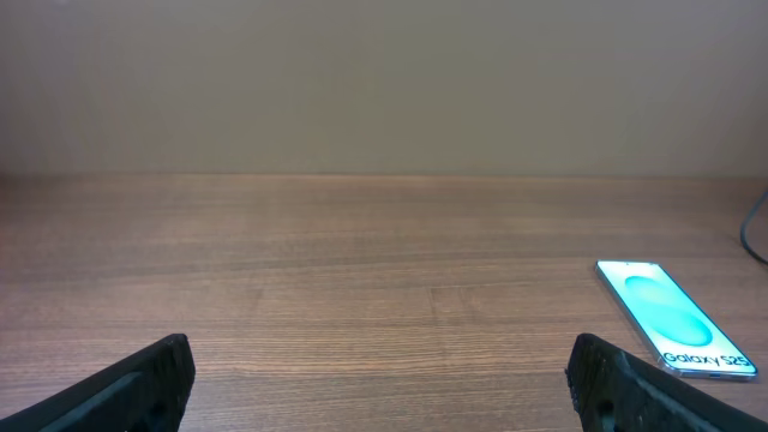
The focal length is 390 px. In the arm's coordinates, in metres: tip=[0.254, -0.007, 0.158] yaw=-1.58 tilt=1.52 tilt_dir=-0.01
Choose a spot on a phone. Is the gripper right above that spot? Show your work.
Phone: at (694, 349)
Spot straight below the gripper: below the picture
Gap right in the picture ≈ 0.265 m
Gap up in the picture ≈ 0.160 m
Picture right, in the arm's axes = (cos(yaw), sin(yaw)) = (cos(-1.58), sin(-1.58)) = (-0.009, -1.000)
Picture up, in the arm's axes = (-sin(yaw), cos(yaw)) = (1.000, -0.009)
Move = gap right · picture right + gap up · picture up = 0.265 · (-0.009, -1.000) + 0.160 · (1.000, -0.009) = (0.158, -0.266) m
New position = tip + move = (0.254, -0.007) + (0.158, -0.266) = (0.412, -0.273) m
Length of the move = √(0.158² + (-0.266)²) = 0.309 m
Lined up (within 0.02 m)? 0.309 ≥ 0.02, so no
